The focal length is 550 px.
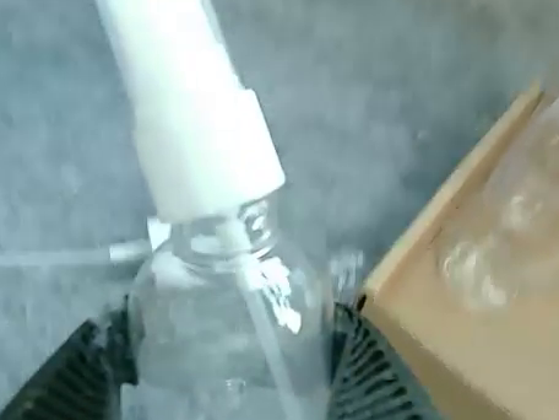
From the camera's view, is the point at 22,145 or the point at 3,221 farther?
the point at 22,145

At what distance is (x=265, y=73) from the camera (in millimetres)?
318

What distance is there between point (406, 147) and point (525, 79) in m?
0.096

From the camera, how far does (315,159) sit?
28.5 cm

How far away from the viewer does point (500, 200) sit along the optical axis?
0.882 feet

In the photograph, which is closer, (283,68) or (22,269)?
(22,269)

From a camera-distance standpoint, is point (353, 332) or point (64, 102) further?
point (64, 102)

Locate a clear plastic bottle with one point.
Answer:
(217, 284)

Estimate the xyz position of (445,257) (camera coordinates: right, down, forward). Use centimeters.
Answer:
(7.6, 2.2, 25.7)

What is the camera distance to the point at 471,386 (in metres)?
0.184

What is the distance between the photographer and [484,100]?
1.052 feet

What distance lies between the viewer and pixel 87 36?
32.4cm

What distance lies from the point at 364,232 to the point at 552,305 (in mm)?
85

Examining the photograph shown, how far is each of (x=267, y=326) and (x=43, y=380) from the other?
4.2cm

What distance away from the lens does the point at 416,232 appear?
21.3 cm

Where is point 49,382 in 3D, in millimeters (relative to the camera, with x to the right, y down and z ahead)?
(-38, 28, 90)

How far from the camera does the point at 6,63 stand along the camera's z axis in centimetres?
30.6

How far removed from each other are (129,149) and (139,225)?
4.7 cm
